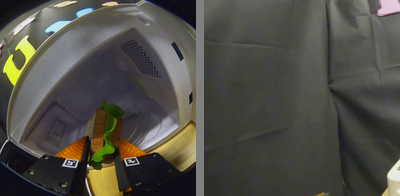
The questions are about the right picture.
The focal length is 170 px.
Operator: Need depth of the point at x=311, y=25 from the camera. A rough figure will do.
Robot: Around 895 millimeters.
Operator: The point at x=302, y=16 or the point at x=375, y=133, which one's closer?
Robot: The point at x=375, y=133.
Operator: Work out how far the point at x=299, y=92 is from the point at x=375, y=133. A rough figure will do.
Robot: Around 435 millimeters.
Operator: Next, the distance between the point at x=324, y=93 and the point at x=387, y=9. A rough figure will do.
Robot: Around 673 millimeters.
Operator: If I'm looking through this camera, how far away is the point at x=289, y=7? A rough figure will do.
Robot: Around 844 millimeters.
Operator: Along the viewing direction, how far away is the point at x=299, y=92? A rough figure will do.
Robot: Around 759 millimeters.
